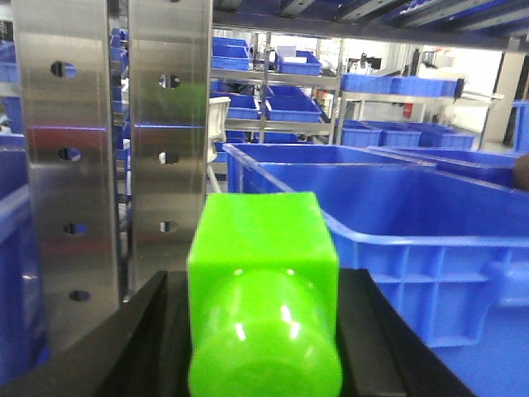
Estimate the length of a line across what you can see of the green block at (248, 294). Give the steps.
Real size ≈ 3.3 cm
Endpoints: (189, 295), (337, 294)
Size in the image = sqrt((337 - 189)^2 + (295 - 294)^2) = 148 px
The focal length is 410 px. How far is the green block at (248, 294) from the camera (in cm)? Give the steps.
Distance from the camera = focal length * real size / size in the image = 410 * 3.3 / 148 = 9.1 cm
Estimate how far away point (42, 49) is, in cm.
22.4
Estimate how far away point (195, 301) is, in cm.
8.8
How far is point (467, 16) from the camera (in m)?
0.910
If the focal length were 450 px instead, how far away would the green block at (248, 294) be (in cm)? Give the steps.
Distance from the camera = focal length * real size / size in the image = 450 * 3.3 / 148 = 10.0 cm
